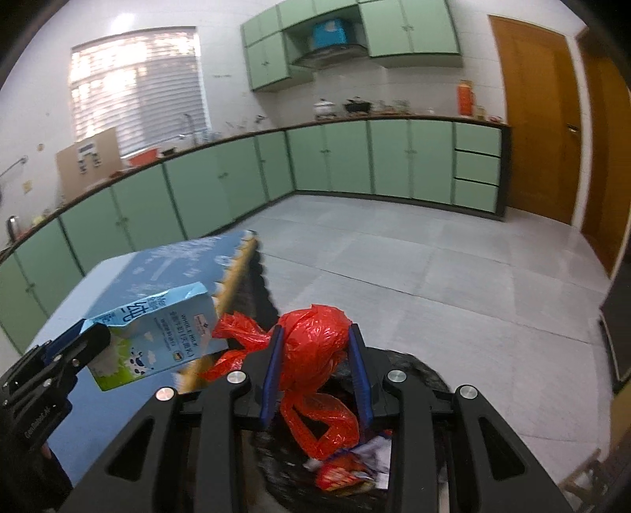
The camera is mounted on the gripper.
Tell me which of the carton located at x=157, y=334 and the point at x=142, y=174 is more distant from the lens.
the point at x=142, y=174
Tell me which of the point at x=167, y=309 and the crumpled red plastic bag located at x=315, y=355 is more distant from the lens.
the point at x=167, y=309
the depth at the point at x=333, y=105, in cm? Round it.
212 cm
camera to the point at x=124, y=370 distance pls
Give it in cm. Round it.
12 cm
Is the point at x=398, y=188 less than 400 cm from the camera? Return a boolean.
true
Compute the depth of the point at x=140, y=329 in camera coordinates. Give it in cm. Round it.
13 cm
